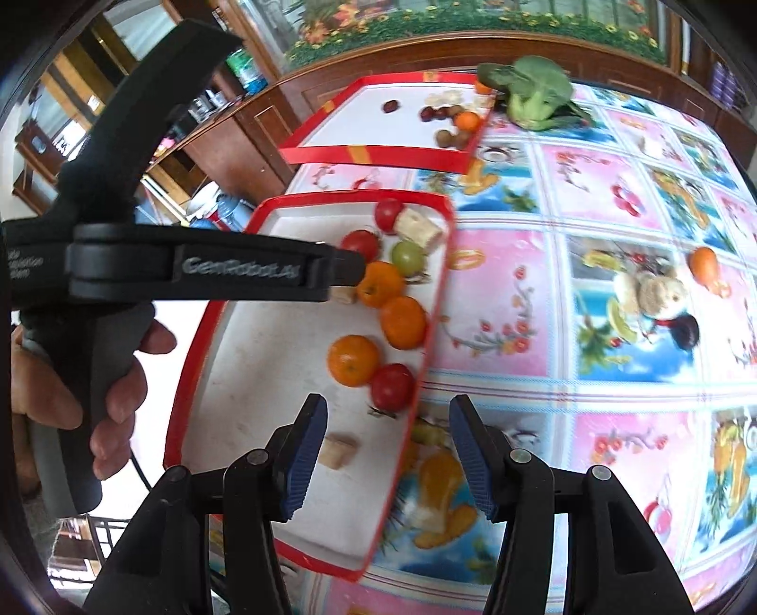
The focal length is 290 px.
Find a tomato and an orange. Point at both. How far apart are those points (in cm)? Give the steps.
Tomato: at (392, 383), depth ≈ 17.8 cm
Orange: at (353, 359), depth ≈ 18.6 cm
Offset across the image ≈ 2.9 cm
Depth offset = 18.6 - 17.8 = 0.8 cm
Total distance = √(offset across the image² + depth offset²) = √(2.9² + 0.8²) = 3.0 cm
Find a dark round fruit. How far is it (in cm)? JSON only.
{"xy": [443, 137], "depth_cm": 27.5}
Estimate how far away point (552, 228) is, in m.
0.22
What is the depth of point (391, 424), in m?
0.19
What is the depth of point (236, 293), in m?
0.07
